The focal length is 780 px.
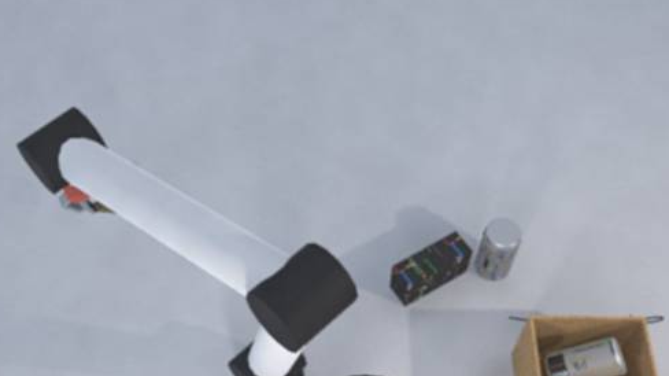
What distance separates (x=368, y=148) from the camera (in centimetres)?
182.5

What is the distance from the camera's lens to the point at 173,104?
1.908m

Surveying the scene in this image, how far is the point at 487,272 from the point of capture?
1596mm

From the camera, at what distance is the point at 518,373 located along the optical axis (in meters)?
1.462

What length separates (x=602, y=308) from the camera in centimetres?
158.6

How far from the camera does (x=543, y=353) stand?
59.59 inches

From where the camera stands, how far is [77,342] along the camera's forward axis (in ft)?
5.060

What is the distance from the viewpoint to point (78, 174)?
118.7 centimetres

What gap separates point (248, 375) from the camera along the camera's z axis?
4.445ft

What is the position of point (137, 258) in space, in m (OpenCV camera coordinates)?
(-0.427, 0.152, 1.657)
